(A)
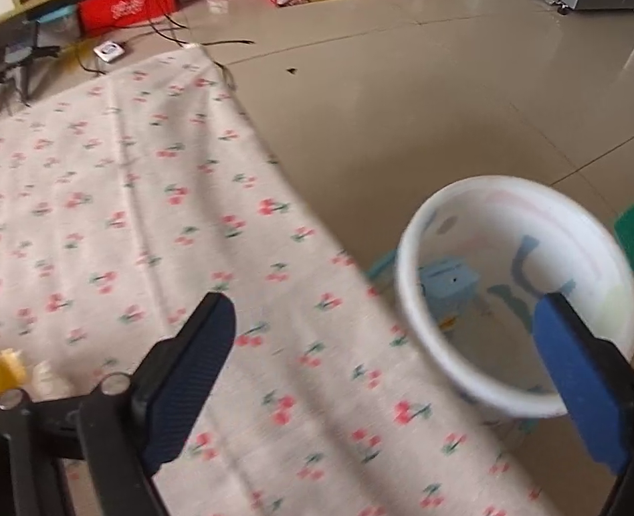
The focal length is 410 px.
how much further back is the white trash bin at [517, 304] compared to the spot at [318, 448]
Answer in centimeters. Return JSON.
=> {"estimate_cm": 19.7}
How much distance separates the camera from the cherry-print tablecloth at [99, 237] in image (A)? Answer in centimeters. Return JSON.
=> {"estimate_cm": 24.7}
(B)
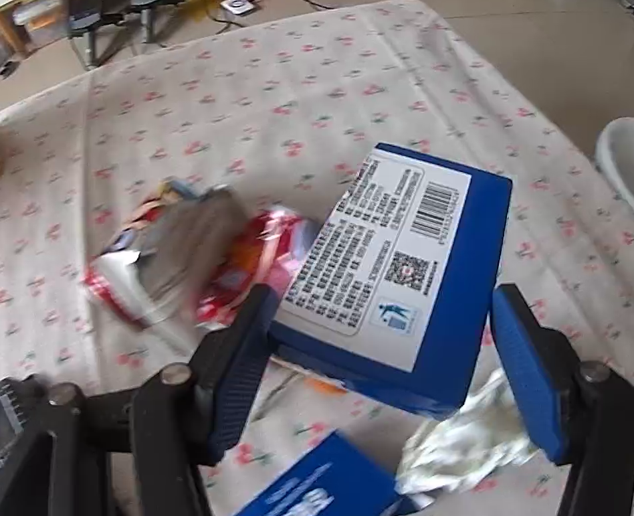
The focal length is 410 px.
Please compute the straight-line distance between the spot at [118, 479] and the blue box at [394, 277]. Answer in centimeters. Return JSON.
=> {"estimate_cm": 20.9}
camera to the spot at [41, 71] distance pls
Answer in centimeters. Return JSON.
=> {"estimate_cm": 87.9}
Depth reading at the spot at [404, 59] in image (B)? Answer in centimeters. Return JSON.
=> {"estimate_cm": 34.8}
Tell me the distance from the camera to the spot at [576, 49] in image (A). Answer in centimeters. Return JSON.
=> {"estimate_cm": 96.6}
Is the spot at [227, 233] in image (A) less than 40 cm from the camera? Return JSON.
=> {"estimate": true}
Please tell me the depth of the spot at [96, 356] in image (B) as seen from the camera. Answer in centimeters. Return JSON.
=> {"estimate_cm": 23.1}
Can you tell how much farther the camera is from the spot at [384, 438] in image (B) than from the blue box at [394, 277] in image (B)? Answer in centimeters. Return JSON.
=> {"estimate_cm": 10.1}
